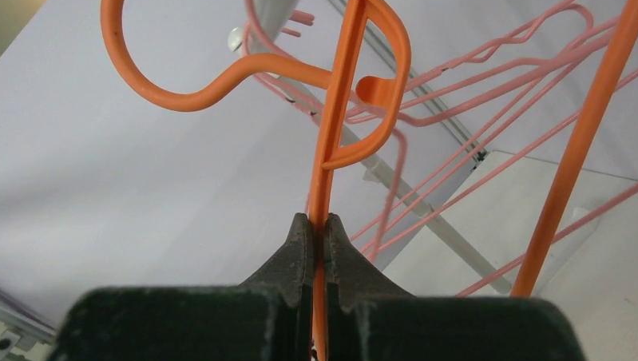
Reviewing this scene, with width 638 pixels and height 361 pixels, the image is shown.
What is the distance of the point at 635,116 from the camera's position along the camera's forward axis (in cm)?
42.8

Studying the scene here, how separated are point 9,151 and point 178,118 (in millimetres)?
357

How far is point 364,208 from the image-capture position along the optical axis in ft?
3.01

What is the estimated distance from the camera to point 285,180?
33.84 inches

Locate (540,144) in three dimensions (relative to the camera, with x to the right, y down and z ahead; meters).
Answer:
(0.430, -0.069, 0.655)

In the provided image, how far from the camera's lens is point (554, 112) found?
53.9 cm

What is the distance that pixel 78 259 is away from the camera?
820 mm

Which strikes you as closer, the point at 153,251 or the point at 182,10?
the point at 182,10

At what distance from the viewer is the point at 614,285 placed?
458mm

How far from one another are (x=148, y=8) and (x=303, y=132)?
0.42 metres

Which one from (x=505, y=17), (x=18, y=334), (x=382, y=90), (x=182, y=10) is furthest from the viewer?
(x=18, y=334)

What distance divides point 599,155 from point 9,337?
1253 millimetres

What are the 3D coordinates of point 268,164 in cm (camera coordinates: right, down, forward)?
(-12.2, -4.0, 84.3)

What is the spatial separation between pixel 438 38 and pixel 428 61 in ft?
0.32

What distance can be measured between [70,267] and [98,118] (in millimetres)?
365

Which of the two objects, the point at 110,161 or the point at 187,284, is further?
the point at 187,284

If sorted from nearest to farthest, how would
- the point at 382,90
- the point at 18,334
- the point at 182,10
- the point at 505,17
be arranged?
the point at 382,90, the point at 505,17, the point at 182,10, the point at 18,334

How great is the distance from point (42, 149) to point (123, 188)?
0.18 meters

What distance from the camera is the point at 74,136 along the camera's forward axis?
2.476 feet

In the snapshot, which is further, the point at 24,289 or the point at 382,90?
the point at 24,289

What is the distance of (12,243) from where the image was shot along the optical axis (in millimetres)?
785

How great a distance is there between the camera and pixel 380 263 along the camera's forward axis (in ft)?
3.09

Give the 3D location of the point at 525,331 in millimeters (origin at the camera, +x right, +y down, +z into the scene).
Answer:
(19, 14, 31)
